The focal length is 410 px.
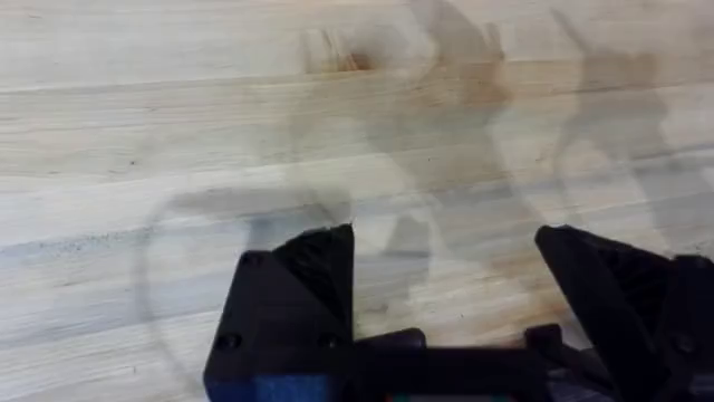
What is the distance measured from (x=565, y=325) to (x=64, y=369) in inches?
21.24

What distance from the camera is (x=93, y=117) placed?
0.384 metres

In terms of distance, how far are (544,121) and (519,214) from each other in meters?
0.119

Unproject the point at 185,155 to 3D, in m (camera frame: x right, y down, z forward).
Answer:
(-0.166, -0.049, 0.402)

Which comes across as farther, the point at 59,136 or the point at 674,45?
the point at 674,45

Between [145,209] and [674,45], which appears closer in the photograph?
[145,209]

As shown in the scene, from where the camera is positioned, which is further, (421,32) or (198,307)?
(421,32)

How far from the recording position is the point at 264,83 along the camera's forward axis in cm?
41.9

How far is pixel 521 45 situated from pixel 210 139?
375 millimetres

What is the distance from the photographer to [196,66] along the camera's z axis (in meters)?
0.405

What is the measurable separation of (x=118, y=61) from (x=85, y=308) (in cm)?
23.6

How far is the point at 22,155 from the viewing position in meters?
0.370

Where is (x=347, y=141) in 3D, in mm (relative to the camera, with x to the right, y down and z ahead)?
(-7, -69, 438)

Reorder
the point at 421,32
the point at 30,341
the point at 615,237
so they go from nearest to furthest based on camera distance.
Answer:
the point at 30,341 < the point at 421,32 < the point at 615,237

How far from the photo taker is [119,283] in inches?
15.25

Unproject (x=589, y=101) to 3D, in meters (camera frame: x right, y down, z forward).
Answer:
(0.294, -0.130, 0.506)

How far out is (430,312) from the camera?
458 mm

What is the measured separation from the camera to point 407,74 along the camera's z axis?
0.454m

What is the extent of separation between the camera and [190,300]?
401 mm

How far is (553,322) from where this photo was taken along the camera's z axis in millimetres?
493

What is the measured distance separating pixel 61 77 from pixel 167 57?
0.095 m

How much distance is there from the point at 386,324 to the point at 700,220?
452 millimetres

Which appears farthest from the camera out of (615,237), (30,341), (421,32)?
(615,237)
